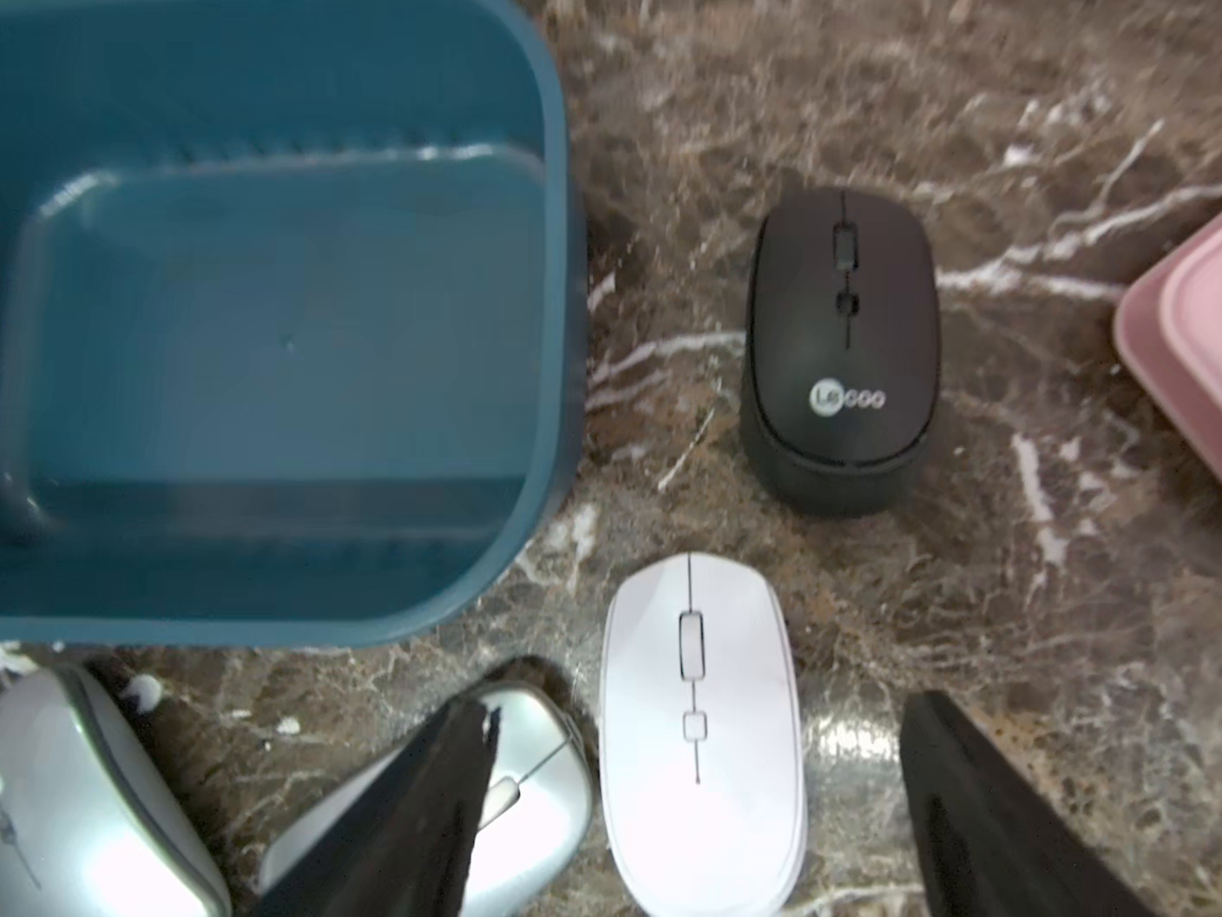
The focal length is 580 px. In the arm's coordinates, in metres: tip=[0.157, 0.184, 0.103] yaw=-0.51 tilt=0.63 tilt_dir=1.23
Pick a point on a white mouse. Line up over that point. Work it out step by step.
White mouse: at (702, 734)
Where the gripper would land: (722, 626)
Offset right in the image ≈ -0.006 m
Offset up in the image ≈ -0.026 m
Image right, in the arm's axes = (cos(yaw), sin(yaw)) = (cos(-0.51), sin(-0.51)) = (0.873, -0.488)
Image up, in the arm's axes = (-sin(yaw), cos(yaw)) = (0.488, 0.873)
Move = offset right × image right + offset up × image up = -0.006 × (0.873, -0.488) + (-0.026) × (0.488, 0.873) = (-0.018, -0.020) m
New position = tip + move = (0.157, 0.184) + (-0.018, -0.020) = (0.139, 0.164) m
Distance to move = √((-0.018)² + (-0.020)²) = 0.027 m
Already lined up (within 0.02 m)? 0.027 ≥ 0.02, so no
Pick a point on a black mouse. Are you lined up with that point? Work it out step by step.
Black mouse: at (841, 303)
Where the gripper would land: (722, 626)
Offset right in the image ≈ 0.036 m
Offset up in the image ≈ 0.088 m
Image right, in the arm's axes = (cos(yaw), sin(yaw)) = (cos(-0.51), sin(-0.51)) = (0.873, -0.488)
Image up, in the arm's axes = (-sin(yaw), cos(yaw)) = (0.488, 0.873)
Move = offset right × image right + offset up × image up = 0.036 × (0.873, -0.488) + 0.088 × (0.488, 0.873) = (0.074, 0.059) m
New position = tip + move = (0.157, 0.184) + (0.074, 0.059) = (0.231, 0.243) m
Distance to move = √(0.074² + 0.059²) = 0.095 m
Lined up (within 0.02 m)? 0.095 ≥ 0.02, so no
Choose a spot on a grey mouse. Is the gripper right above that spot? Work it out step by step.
Grey mouse: at (71, 835)
Where the gripper would land: (722, 626)
Offset right in the image ≈ -0.202 m
Offset up in the image ≈ -0.064 m
Image right, in the arm's axes = (cos(yaw), sin(yaw)) = (cos(-0.51), sin(-0.51)) = (0.873, -0.488)
Image up, in the arm's axes = (-sin(yaw), cos(yaw)) = (0.488, 0.873)
Move = offset right × image right + offset up × image up = -0.202 × (0.873, -0.488) + (-0.064) × (0.488, 0.873) = (-0.208, 0.043) m
New position = tip + move = (0.157, 0.184) + (-0.208, 0.043) = (-0.051, 0.227) m
Distance to move = √((-0.208)² + 0.043²) = 0.212 m
Lined up (within 0.02 m)? 0.212 ≥ 0.02, so no
